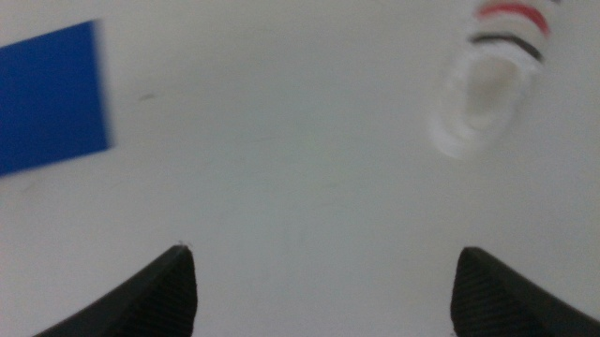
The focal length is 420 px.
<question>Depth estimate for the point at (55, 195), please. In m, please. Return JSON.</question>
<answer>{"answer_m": 0.333}</answer>
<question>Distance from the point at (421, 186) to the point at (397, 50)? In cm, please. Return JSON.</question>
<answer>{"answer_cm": 9.3}</answer>
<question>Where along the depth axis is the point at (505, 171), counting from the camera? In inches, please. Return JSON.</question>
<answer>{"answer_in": 10.5}</answer>
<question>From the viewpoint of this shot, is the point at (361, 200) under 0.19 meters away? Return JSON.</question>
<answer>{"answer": false}</answer>
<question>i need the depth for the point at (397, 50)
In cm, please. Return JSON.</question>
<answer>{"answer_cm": 28.6}</answer>
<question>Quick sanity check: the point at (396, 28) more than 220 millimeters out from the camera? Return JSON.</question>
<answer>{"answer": true}</answer>
